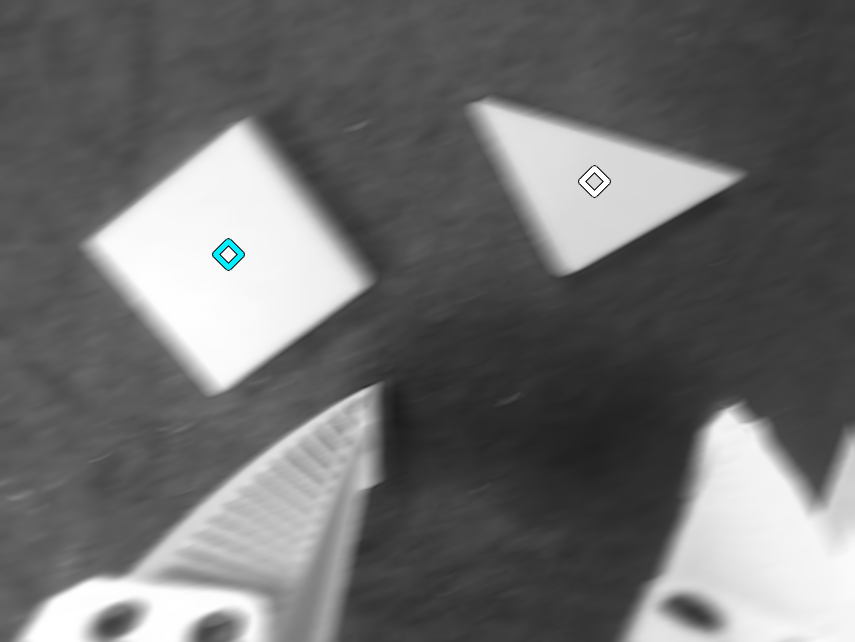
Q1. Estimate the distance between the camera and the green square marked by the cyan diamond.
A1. Close to 0.106 metres.

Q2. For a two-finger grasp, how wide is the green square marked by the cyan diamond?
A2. Approximately 0.035 metres.

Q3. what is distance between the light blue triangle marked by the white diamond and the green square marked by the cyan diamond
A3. approx 0.065 metres

